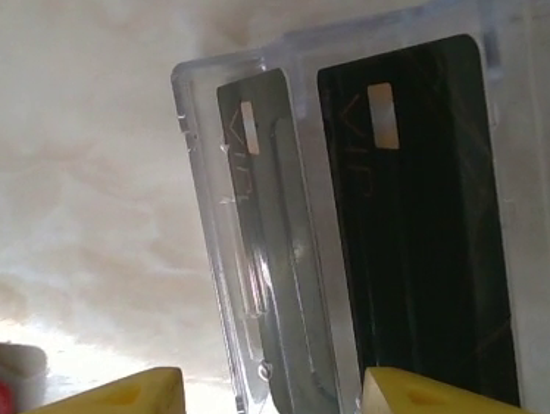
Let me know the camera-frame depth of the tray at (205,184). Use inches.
5.9 inches
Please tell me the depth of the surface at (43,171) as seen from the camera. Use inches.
6.0 inches
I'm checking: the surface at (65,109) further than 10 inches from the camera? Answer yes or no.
No
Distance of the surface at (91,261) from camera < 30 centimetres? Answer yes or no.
Yes
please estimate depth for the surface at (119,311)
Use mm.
160 millimetres
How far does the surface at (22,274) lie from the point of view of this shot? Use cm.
15.9 centimetres
